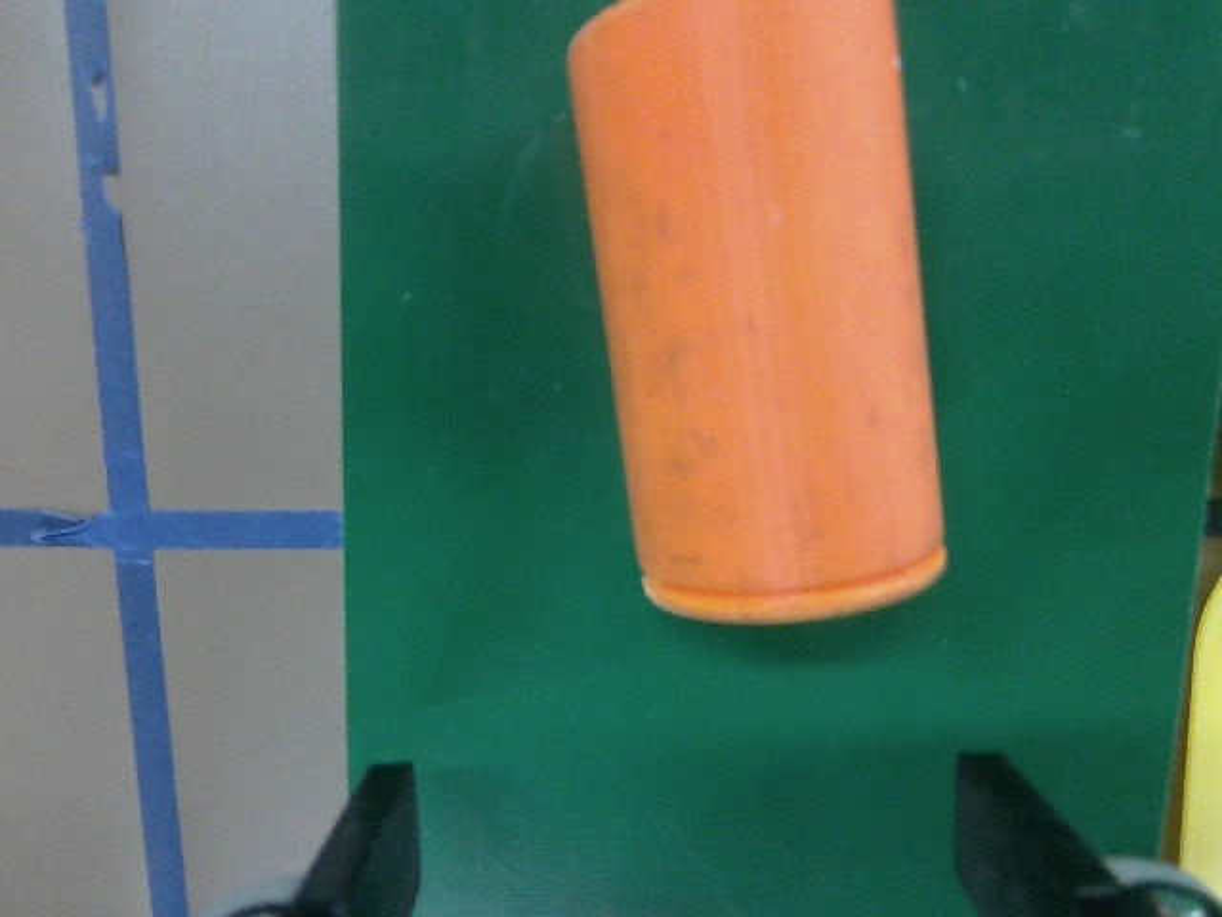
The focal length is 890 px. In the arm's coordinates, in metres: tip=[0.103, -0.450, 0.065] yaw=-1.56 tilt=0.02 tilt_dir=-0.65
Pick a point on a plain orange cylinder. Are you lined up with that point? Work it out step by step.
Plain orange cylinder: pixel (745, 142)
Where the gripper would land: (680, 778)
Error right in the image ≈ 0.008 m
Error up in the image ≈ 0.103 m
Image right, in the arm's axes = (cos(yaw), sin(yaw)) = (cos(-1.56), sin(-1.56)) = (0.011, -1.000)
Image up, in the arm's axes = (-sin(yaw), cos(yaw)) = (1.000, 0.011)
Move = error right × image right + error up × image up = 0.008 × (0.011, -1.000) + 0.103 × (1.000, 0.011) = (0.103, -0.007) m
New position = tip + move = (0.103, -0.450) + (0.103, -0.007) = (0.206, -0.457) m
Length of the move = √(0.103² + (-0.007)²) = 0.103 m
Lined up (within 0.02 m)? 0.103 ≥ 0.02, so no
